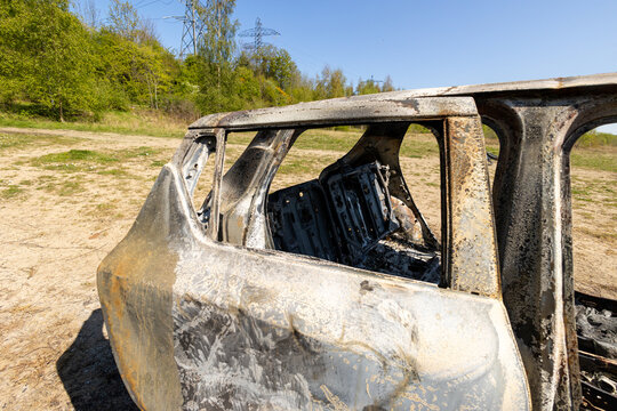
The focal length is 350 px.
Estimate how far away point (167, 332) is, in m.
0.959
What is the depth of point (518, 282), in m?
0.899
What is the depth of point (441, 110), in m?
0.892
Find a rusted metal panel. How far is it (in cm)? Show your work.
Pixel: (470, 211)
Opposite edges: (463, 118), (477, 291)
Span in pixels = sqrt((477 - 463)**2 + (291 - 118)**2) = 174 px
Physical span ~ 43.0 cm
Depth = focal length * physical span / span in pixels = 350 * 43.0 / 174 = 86.5 cm
